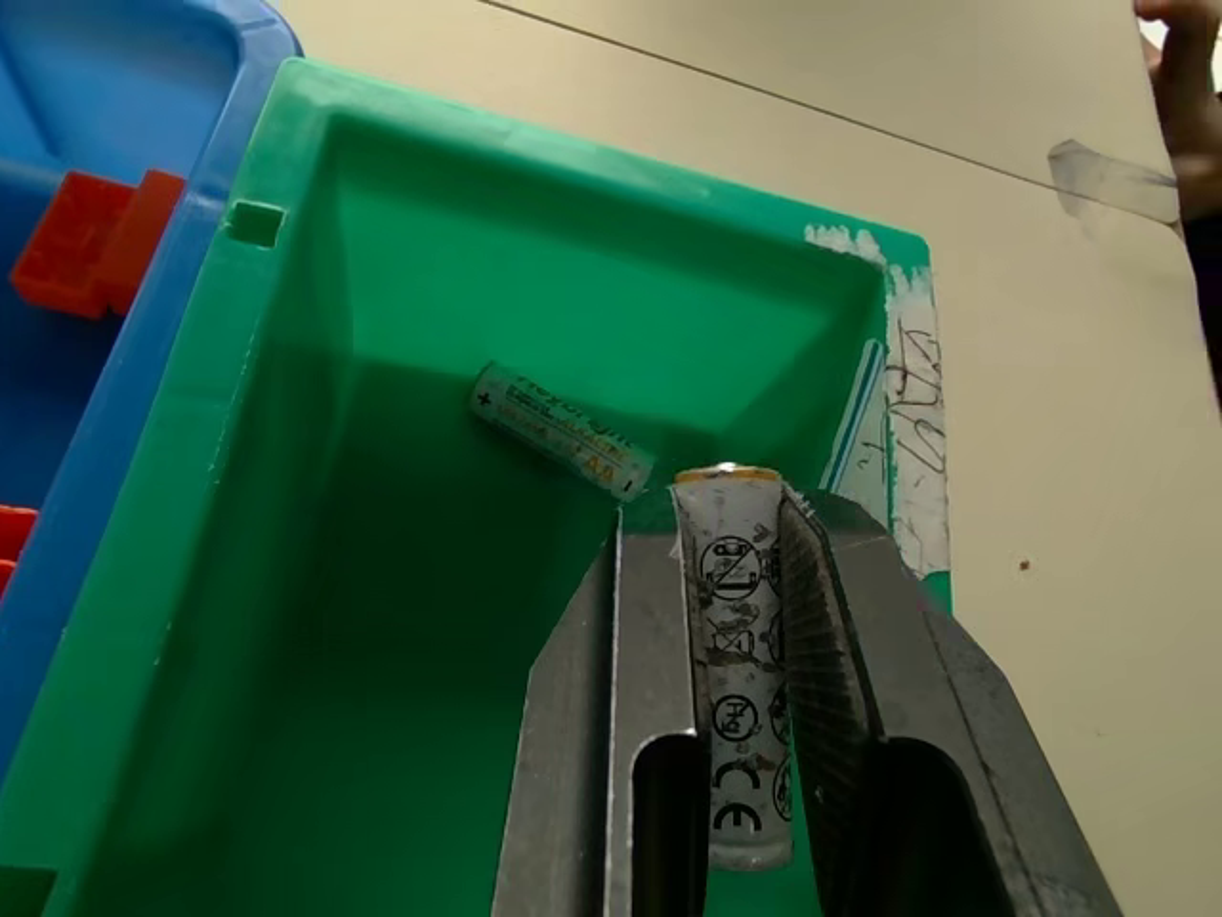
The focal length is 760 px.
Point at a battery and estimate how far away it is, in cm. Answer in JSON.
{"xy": [734, 667], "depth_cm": 8.6}
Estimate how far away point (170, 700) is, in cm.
9.8
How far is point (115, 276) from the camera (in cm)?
15.6
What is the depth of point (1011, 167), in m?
0.33
